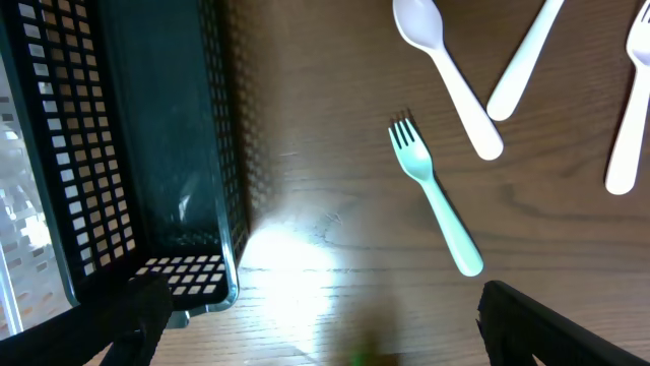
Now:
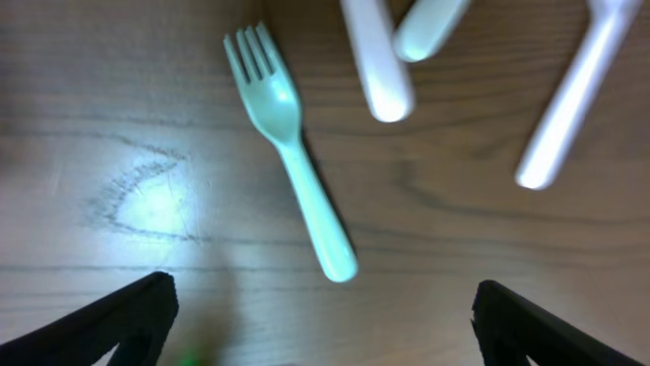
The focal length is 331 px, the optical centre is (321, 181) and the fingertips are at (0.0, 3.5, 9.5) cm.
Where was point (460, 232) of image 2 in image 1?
[562, 233]
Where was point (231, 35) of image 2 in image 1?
[390, 125]
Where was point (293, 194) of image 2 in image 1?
[433, 214]
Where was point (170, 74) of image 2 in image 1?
[356, 150]
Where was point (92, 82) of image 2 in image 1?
[318, 160]
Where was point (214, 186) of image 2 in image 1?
[382, 213]
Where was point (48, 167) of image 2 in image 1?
[293, 209]
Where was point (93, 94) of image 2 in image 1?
[317, 165]
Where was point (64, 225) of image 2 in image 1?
[298, 243]
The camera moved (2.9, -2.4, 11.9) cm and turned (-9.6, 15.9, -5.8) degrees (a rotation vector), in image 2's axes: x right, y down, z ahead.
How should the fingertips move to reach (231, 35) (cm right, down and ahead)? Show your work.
Match in image 1: (390, 125)
Lens distortion: small
Corrected for the turn = (390, 125) rotated by (9.6, -15.9, 5.8) degrees = (306, 70)
Shift in x = 306 − 231 = 75 px
Pixels from centre = 306 − 321 = -15 px
Depth = (focal length × move right − pixels from centre × move ahead) / shift = (331 × 2.9 − (-15) × 11.9) / 75 = (959.9 − (-178.5)) / 75 = 1138.4 / 75 = 15.2 cm
Right of the camera = (x − centre x) × depth / focal length = (231 − 321) × 15.2 / 331 = -4.1 cm
Down from the camera = (y − centre y) × depth / focal length = (35 − 181) × 15.2 / 331 = -6.7 cm
Offset = (right, down, depth) − fingertips = (-4.1, -6.7, 15.2) − (0.0, 3.5, 9.5) = (-4.1, -10.2, 5.7) cm
If I closed now, would that point be between the fingertips? no
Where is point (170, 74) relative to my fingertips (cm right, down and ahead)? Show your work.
Match in image 1: (356, 150)
Lens distortion: small
Corrected for the turn = (356, 150) rotated by (9.6, -15.9, 5.8) degrees = (269, 91)
Shift in x = 269 − 170 = 99 px
Pixels from centre = 269 − 321 = -52 px
Depth = (focal length × move right − pixels from centre × move ahead) / shift = (331 × 2.9 − (-52) × 11.9) / 99 = (959.9 − (-618.8)) / 99 = 1578.7 / 99 = 15.9 cm
Right of the camera = (x − centre x) × depth / focal length = (170 − 321) × 15.9 / 331 = -7.3 cm
Down from the camera = (y − centre y) × depth / focal length = (74 − 181) × 15.9 / 331 = -5.1 cm
Offset = (right, down, depth) − fingertips = (-7.3, -5.1, 15.9) − (0.0, 3.5, 9.5) = (-7.3, -8.6, 6.4) cm
If I closed now, would that point be between the fingertips? no
